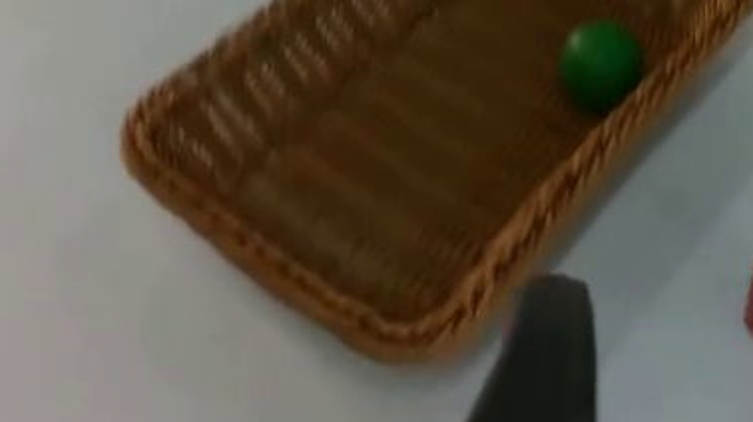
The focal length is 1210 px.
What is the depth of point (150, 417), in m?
0.529
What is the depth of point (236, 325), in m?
0.560
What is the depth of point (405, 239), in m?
0.576
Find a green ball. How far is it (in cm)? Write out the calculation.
Location: (602, 60)
Edges: (569, 94), (630, 34)
Span in pixels = sqrt((630 - 569)^2 + (94 - 34)^2) = 86 px
True span ≈ 4.3 cm
Distance from the camera = focal length * true span / span in pixels = 1210 * 4.3 / 86 = 60.5 cm
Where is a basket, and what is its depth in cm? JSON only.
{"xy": [379, 148], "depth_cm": 61.5}
